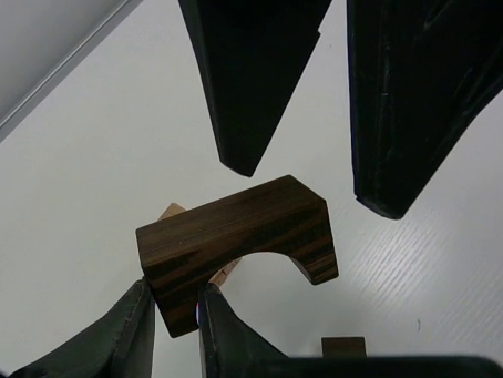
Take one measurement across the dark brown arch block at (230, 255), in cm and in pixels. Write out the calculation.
True span ~ 5.8 cm
Opposite edges: (150, 285), (328, 219)
Span in the image = sqrt((328 - 150)**2 + (285 - 219)**2) = 190 px
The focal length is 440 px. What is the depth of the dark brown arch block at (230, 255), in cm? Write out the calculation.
Distance = focal length * true span / span in the image = 440 * 5.8 / 190 = 13.4 cm
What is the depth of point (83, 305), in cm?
46.4
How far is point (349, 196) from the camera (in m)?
0.439
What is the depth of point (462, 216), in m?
0.403
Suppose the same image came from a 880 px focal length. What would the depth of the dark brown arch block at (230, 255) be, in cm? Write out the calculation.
Distance = focal length * true span / span in the image = 880 * 5.8 / 190 = 26.9 cm
